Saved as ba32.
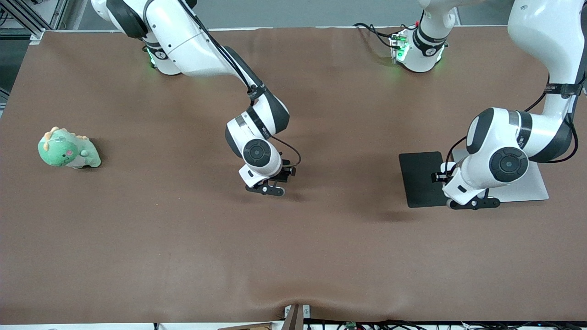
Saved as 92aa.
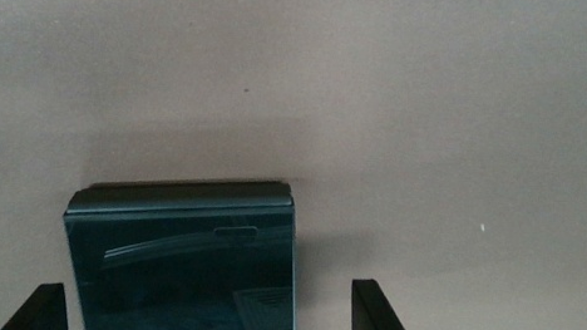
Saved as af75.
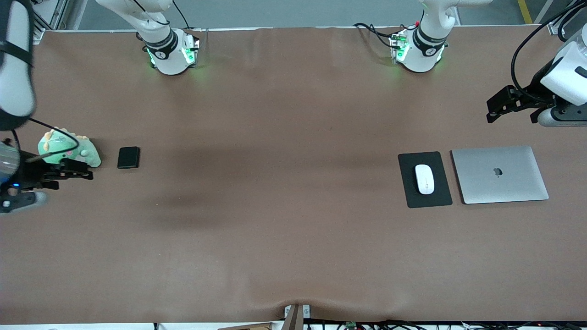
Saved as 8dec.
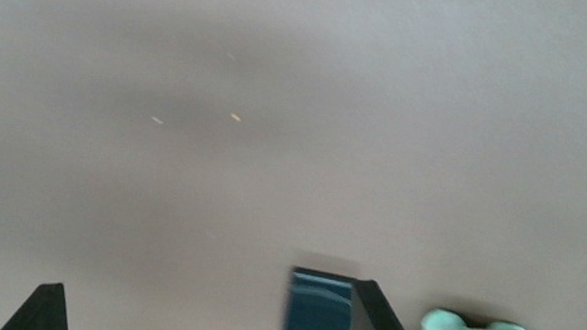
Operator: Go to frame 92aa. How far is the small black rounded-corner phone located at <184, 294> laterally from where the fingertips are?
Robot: Left by 0.007 m
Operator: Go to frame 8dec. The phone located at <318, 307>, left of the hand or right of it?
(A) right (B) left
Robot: A
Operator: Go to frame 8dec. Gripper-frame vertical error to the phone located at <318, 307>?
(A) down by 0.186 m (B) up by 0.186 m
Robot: A
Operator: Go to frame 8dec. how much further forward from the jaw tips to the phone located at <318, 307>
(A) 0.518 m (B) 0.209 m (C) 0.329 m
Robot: C
